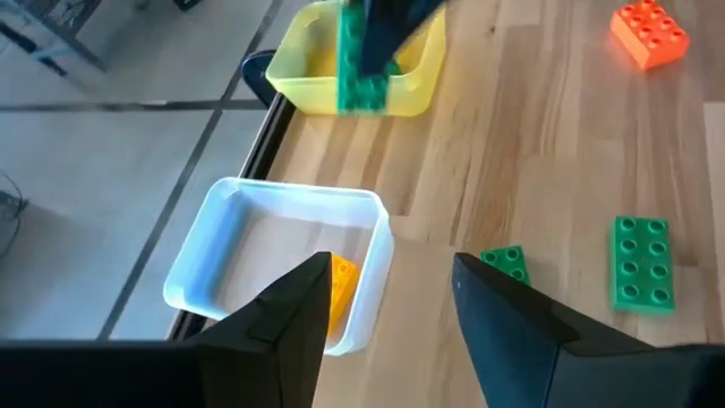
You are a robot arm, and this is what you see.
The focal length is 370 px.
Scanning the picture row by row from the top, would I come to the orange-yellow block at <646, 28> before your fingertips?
Yes.
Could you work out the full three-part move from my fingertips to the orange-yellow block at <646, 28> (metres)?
In the tool frame, the orange-yellow block at <646, 28> is offset from the fingertips by 0.236m right, 0.094m up and 0.257m forward.
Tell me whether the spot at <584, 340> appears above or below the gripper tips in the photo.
The spot at <584, 340> appears below the gripper tips in the photo.
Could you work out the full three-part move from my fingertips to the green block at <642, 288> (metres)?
In the tool frame, the green block at <642, 288> is offset from the fingertips by 0.170m right, 0.074m down and 0.108m forward.
